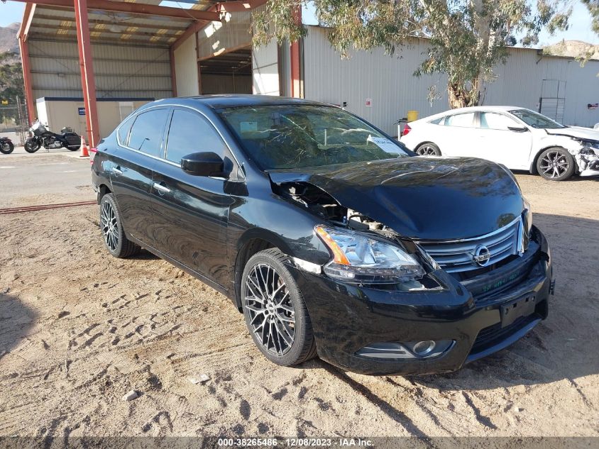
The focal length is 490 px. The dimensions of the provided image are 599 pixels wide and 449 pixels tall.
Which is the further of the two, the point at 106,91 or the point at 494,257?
the point at 106,91

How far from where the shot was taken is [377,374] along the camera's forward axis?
2539mm

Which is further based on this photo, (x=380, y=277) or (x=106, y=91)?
(x=106, y=91)

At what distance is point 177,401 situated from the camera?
267cm

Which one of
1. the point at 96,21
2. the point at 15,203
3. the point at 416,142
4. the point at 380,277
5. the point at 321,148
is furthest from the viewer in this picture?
the point at 96,21

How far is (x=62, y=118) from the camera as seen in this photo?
28.2 metres

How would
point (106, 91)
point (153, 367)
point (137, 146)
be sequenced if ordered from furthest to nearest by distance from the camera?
point (106, 91), point (137, 146), point (153, 367)

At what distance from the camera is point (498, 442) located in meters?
2.31

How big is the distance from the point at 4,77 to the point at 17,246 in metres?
63.7

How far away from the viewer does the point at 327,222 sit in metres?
2.66

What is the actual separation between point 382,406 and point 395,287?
0.66m

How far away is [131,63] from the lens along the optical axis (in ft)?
107

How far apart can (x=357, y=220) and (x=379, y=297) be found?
0.47 meters

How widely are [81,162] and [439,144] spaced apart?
12.0 metres

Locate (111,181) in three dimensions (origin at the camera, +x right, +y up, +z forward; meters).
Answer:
(-1.87, 0.42, 4.89)

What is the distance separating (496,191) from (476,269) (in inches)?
25.7

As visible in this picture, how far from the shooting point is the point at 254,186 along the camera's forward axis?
311 centimetres

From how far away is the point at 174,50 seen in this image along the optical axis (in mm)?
31667

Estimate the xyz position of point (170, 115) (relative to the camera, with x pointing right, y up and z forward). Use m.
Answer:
(-1.10, 0.93, 4.18)

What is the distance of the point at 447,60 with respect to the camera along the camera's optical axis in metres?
15.0

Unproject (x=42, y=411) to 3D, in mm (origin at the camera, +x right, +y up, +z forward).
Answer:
(-1364, -990, 2601)

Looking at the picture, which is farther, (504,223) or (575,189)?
(575,189)

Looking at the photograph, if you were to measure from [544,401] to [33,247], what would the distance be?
17.6ft
